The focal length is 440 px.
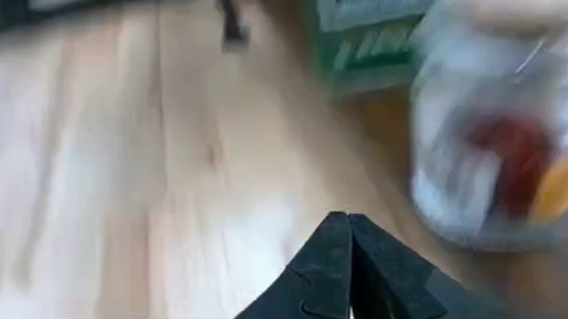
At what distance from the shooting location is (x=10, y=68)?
545 mm

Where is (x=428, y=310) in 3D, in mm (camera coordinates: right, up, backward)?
(20, -21, -60)

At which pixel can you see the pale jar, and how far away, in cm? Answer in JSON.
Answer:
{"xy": [529, 100], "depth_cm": 8.1}

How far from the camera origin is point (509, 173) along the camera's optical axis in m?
0.089

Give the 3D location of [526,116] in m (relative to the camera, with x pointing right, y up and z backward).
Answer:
(0.047, 0.008, -0.082)

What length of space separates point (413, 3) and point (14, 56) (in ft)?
1.902

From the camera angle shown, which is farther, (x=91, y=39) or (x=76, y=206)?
(x=91, y=39)

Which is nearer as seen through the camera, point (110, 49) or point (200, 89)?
point (200, 89)

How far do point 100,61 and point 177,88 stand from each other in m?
0.141

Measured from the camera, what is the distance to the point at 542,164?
3.35 inches

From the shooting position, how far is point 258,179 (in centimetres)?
31.2

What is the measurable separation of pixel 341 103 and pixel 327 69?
197 mm

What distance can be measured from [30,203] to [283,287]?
33.8 centimetres

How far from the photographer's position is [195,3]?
58.5 centimetres

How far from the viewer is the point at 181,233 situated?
11.40 inches

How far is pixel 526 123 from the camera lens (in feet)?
0.272

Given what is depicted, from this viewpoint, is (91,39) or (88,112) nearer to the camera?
(88,112)

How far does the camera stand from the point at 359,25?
0.494 feet
